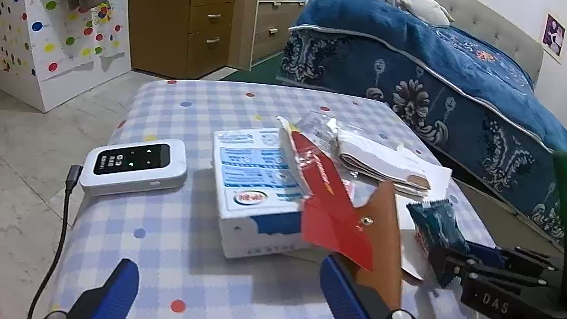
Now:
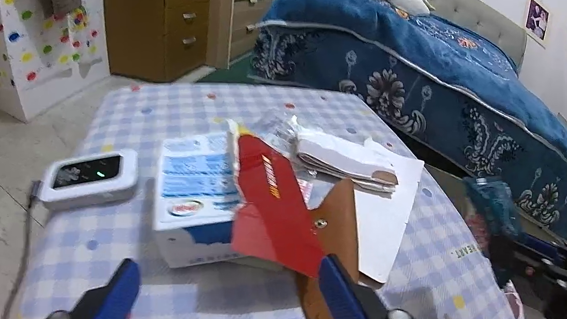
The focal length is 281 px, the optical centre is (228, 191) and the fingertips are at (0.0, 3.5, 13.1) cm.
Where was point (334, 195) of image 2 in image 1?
[377, 196]
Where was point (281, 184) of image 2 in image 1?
[332, 181]
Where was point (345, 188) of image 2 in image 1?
[387, 189]
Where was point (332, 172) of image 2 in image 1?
[371, 174]
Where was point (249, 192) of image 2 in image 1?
[312, 185]
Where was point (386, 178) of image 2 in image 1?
[419, 182]
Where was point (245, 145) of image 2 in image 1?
[299, 141]
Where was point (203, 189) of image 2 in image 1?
[263, 181]
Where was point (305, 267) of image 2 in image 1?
[362, 261]
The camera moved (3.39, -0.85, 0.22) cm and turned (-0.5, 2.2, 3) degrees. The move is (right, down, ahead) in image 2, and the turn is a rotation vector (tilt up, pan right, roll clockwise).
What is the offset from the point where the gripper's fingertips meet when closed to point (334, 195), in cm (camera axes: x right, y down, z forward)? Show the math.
Same point in image 1: (377, 196)
Lens distortion: too large to triangulate
Depth ≈ 22.1 cm
Right of the camera ≈ 8.7 cm
Down from the camera ≈ 0.4 cm
Offset = (right, down, depth) − fingertips = (8.7, 0.4, 22.1) − (0.0, 3.5, 13.1) = (8.7, -3.1, 9.0) cm
Is that point where the fingertips would close? no
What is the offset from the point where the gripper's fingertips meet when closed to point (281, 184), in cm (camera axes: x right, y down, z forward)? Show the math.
Same point in image 1: (332, 181)
Lens distortion: too large to triangulate
Depth ≈ 21.9 cm
Right of the camera = (x − centre x) × depth / focal length = (281 − 228) × 21.9 / 281 = 4.1 cm
Down from the camera = (y − centre y) × depth / focal length = (184 − 191) × 21.9 / 281 = -0.5 cm
Offset = (right, down, depth) − fingertips = (4.1, -0.5, 21.9) − (0.0, 3.5, 13.1) = (4.1, -4.0, 8.8) cm
Is that point where the fingertips would close? no
